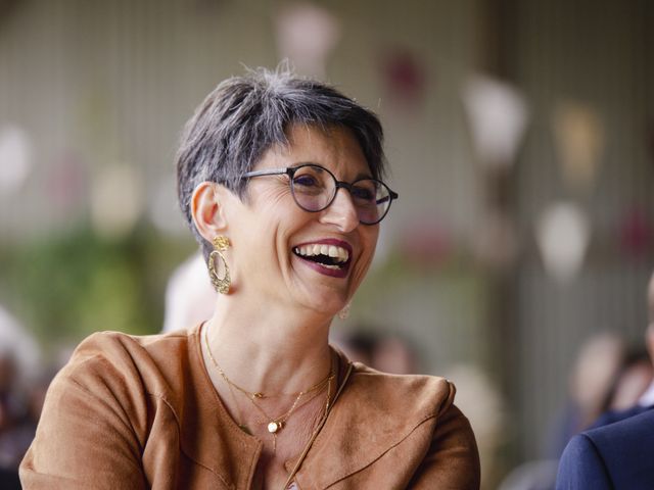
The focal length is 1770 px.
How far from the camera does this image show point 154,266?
43.6 ft

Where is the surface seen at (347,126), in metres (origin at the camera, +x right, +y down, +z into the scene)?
(0.04, -0.23, 3.35)

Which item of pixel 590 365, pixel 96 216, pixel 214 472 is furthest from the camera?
pixel 96 216

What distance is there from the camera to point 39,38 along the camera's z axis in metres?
13.6

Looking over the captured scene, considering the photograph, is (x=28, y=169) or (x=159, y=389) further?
(x=28, y=169)

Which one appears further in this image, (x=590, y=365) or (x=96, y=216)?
(x=96, y=216)

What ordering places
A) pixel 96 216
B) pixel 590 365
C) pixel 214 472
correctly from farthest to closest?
1. pixel 96 216
2. pixel 590 365
3. pixel 214 472

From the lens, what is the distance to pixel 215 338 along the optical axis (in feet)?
11.1

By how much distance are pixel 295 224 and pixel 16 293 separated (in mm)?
10155

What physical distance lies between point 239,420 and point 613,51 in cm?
1094

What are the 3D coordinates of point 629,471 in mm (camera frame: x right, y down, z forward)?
(510, 381, 2982)

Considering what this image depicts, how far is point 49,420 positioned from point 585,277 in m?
10.9

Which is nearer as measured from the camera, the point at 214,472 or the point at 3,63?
the point at 214,472

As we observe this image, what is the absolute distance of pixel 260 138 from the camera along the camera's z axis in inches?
128

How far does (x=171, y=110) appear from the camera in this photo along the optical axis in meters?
13.6

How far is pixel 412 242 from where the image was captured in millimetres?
13677

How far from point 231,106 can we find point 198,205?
0.20m

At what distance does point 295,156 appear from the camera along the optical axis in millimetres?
3212

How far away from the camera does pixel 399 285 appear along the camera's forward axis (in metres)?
13.6

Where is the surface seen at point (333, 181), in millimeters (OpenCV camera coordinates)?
(12, -115, 3201)

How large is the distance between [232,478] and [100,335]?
39cm

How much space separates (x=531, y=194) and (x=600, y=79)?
41.7 inches

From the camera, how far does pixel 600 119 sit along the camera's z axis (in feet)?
45.4
